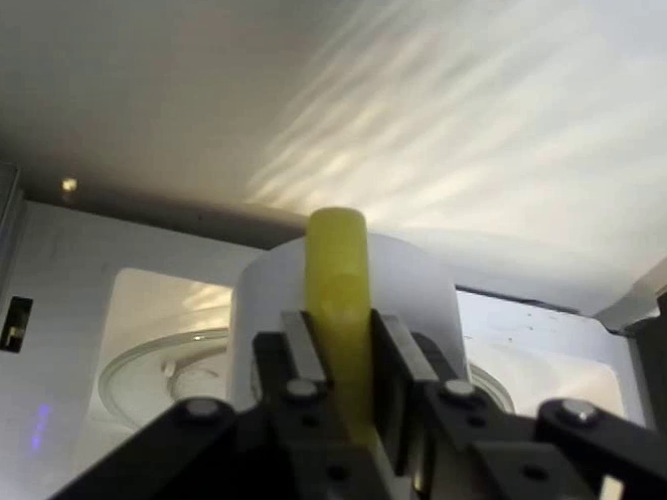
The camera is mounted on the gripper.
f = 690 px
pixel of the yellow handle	(337, 267)
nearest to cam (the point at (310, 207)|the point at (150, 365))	The point at (310, 207).
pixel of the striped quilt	Not in the image.
